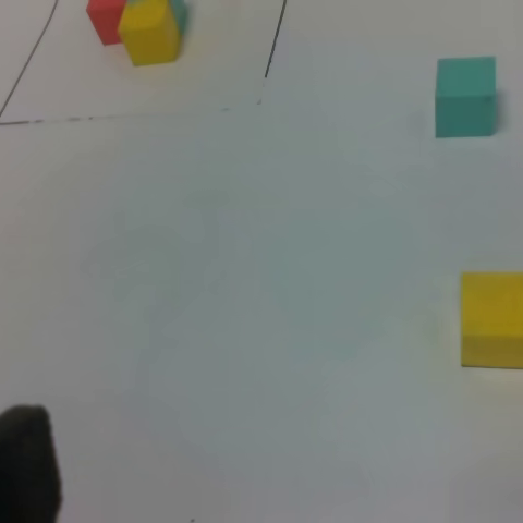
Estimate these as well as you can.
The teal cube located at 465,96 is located 36.2 centimetres from the end effector's fingertips.
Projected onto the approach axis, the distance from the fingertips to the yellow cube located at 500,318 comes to 19.8 centimetres.
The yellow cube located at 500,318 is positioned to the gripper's right.
